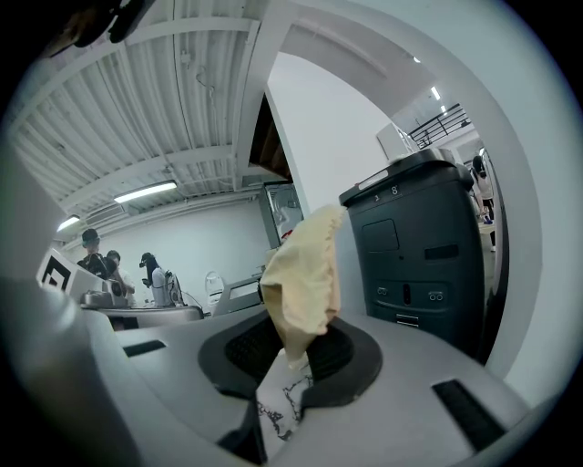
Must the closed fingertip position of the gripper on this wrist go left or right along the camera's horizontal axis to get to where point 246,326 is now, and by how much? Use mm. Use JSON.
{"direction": "left", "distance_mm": 20}

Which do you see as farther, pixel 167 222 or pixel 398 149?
pixel 167 222

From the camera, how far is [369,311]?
2.090ft

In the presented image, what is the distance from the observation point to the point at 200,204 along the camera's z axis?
108.12 inches

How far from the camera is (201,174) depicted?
7.261ft

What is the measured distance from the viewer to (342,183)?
3.091 ft

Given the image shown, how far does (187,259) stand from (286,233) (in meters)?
2.730

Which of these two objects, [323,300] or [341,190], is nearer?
[323,300]

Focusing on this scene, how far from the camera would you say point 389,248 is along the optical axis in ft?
1.578

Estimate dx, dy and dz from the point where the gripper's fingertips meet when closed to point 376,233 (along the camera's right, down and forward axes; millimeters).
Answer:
(351, -59, 417)

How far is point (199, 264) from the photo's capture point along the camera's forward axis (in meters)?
2.703

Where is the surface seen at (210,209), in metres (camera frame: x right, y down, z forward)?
(-2.013, -0.607, 2.999)

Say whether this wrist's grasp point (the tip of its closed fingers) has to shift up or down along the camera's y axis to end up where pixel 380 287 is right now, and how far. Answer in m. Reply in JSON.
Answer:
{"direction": "down", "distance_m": 0.189}

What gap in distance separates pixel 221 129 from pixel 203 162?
2.590ft

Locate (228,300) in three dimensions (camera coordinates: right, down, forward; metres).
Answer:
(-0.515, 0.516, 0.953)

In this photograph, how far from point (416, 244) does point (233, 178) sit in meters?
2.781

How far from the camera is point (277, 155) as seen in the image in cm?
205.1

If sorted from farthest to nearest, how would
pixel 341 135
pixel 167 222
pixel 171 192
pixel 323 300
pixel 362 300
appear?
pixel 167 222 > pixel 171 192 > pixel 341 135 > pixel 362 300 > pixel 323 300

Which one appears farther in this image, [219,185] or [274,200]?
[219,185]

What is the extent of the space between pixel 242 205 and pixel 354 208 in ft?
10.420

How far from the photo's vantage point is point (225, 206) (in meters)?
3.142

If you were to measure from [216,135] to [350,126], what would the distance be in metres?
1.755

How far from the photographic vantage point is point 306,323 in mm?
66

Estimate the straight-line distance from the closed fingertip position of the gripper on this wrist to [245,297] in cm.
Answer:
103.3

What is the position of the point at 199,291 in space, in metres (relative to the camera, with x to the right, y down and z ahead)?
(-2.109, 1.275, 2.596)

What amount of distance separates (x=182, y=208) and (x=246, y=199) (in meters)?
1.526

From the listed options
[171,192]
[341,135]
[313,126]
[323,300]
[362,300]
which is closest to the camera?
[323,300]
